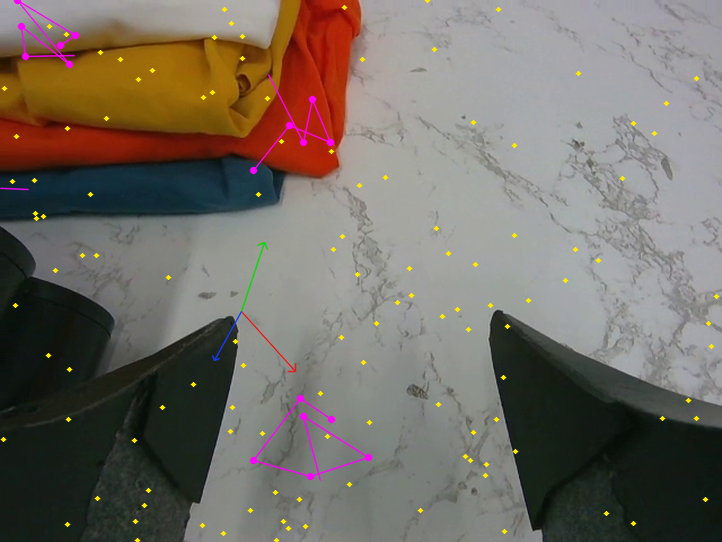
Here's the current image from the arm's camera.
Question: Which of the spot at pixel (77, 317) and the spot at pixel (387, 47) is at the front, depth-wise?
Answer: The spot at pixel (77, 317).

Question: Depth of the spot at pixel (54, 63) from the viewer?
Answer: 24 cm.

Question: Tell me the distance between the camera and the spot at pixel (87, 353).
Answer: 20 cm.

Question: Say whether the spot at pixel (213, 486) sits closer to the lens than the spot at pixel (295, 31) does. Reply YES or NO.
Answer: YES.

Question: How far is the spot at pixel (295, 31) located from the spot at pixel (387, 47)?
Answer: 10 cm.

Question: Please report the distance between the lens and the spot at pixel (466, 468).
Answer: 20 cm.

